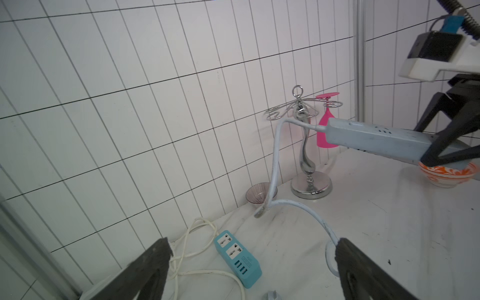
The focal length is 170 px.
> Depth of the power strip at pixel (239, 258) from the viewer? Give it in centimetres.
Around 40.0 centimetres.
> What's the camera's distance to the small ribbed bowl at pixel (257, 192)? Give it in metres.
Around 0.617 metres.
